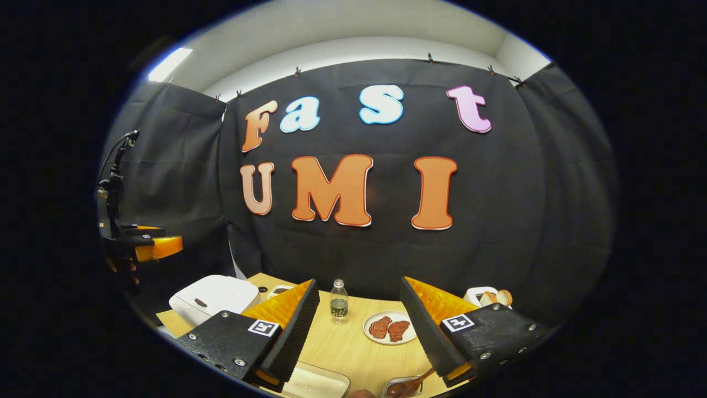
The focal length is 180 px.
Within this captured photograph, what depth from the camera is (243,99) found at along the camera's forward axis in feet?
2.736

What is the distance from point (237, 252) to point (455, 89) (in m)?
1.622

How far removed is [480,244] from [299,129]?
99.3cm

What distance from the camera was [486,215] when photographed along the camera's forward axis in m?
0.564

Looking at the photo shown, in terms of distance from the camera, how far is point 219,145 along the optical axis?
0.834m

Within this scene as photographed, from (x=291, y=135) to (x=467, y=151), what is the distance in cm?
78.4

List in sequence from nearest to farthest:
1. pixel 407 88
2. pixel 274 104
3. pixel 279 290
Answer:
pixel 407 88 → pixel 279 290 → pixel 274 104

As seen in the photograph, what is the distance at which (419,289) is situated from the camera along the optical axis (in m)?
0.116

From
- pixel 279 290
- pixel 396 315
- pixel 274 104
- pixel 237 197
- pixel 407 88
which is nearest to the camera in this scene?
pixel 396 315

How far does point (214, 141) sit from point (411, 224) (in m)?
1.256

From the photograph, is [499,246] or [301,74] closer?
[499,246]

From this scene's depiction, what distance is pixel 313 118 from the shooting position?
71.3cm

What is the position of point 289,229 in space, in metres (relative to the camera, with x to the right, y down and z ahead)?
(-0.318, 0.150, 0.807)

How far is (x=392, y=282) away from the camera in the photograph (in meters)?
0.690

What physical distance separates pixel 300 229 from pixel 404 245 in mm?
471

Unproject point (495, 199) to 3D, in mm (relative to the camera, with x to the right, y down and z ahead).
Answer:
(568, -12, 547)

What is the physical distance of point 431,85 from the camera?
572 millimetres

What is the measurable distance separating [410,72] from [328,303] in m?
1.246

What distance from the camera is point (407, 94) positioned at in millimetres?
607

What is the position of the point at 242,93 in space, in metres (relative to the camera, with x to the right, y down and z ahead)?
(-0.822, -0.897, 0.840)

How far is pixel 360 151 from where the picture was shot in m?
0.681

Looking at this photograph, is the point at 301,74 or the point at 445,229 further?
the point at 301,74

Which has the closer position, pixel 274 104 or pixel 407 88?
pixel 407 88
